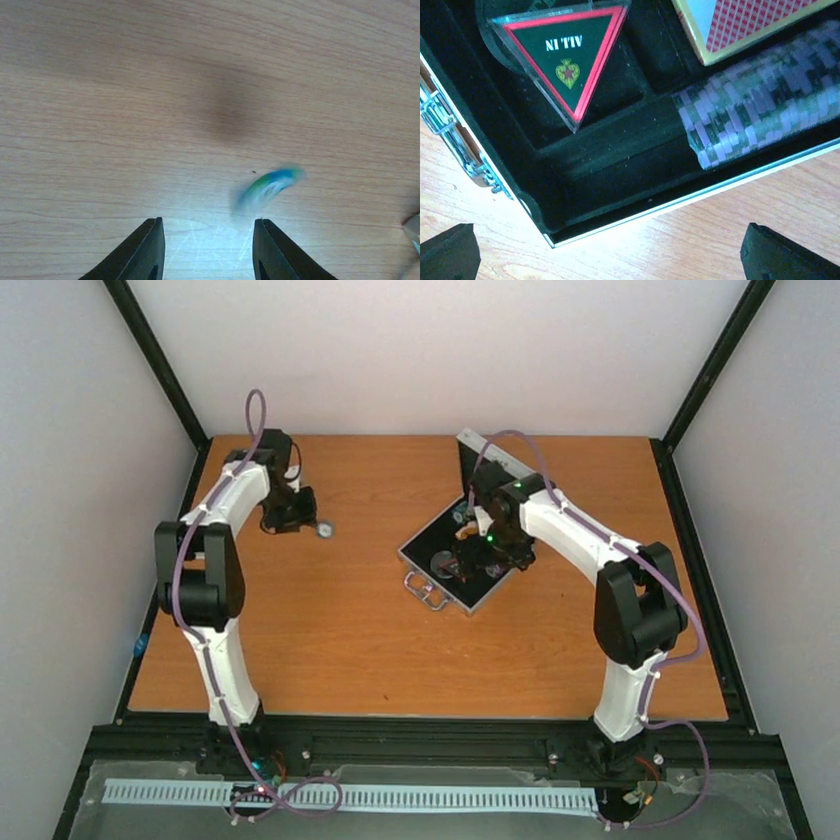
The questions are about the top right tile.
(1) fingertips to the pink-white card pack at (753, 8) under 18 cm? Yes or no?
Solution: yes
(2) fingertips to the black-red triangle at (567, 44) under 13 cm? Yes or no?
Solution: yes
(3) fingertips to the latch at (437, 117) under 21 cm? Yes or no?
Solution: yes
